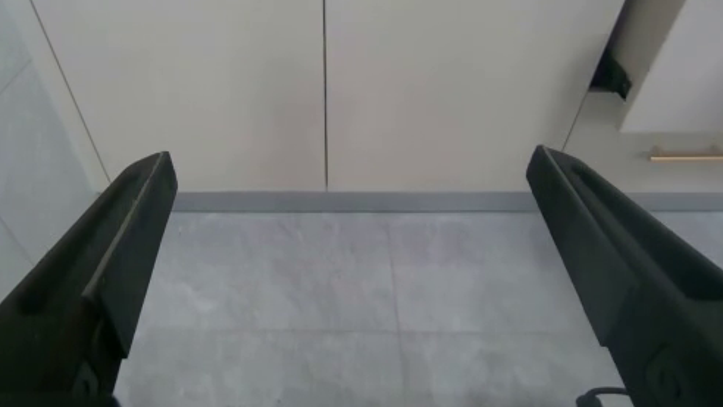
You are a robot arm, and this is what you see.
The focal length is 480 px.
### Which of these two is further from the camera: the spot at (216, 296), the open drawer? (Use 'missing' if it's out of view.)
The spot at (216, 296).

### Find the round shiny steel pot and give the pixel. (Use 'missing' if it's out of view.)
missing

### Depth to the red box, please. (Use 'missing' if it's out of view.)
missing

